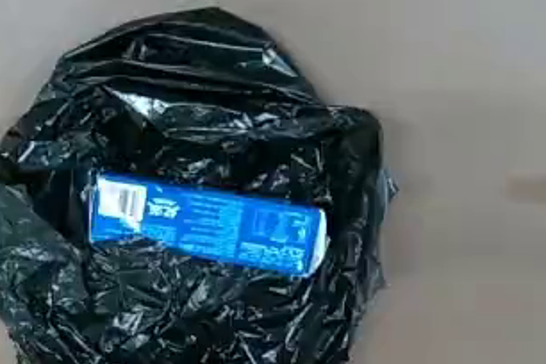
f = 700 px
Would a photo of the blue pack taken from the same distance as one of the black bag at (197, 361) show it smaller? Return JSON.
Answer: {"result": "yes"}
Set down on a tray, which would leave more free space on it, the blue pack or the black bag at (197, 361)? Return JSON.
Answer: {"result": "the blue pack"}
